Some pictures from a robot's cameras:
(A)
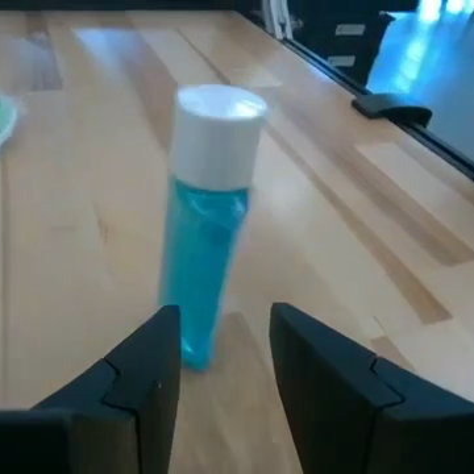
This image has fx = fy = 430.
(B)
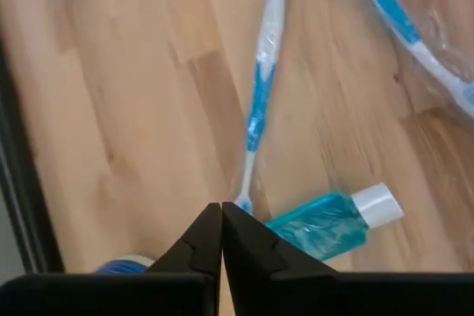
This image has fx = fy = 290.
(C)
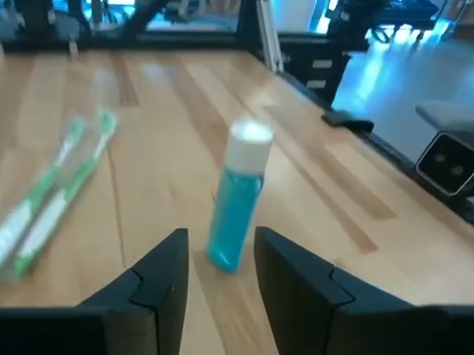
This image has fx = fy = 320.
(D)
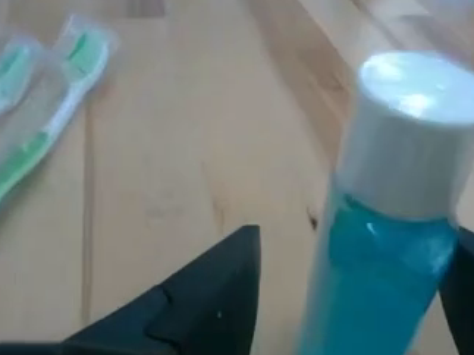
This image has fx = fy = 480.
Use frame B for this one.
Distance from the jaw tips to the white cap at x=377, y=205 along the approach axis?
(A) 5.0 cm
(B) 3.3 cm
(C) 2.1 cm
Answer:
A
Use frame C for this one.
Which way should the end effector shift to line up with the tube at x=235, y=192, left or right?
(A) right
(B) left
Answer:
A
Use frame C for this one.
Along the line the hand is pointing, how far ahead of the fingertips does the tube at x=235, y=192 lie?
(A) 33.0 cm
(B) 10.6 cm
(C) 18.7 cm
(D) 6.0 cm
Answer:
D
